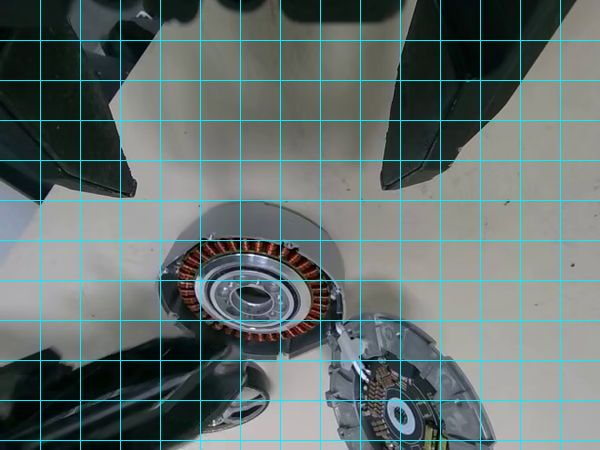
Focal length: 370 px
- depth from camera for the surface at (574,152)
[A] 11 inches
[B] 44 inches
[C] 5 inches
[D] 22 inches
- C
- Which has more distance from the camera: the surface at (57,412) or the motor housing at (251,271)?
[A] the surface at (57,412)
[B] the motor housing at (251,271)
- B
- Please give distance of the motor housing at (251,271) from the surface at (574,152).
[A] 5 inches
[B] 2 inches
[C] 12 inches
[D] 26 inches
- A
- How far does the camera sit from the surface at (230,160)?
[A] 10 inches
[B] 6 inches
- B
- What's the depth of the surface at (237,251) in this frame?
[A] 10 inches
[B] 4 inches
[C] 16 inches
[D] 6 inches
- D
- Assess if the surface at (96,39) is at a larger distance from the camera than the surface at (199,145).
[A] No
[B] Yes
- A
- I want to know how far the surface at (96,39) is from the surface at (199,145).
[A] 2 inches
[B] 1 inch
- A
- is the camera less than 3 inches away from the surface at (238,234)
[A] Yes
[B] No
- B
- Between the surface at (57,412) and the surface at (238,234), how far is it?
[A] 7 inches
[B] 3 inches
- B
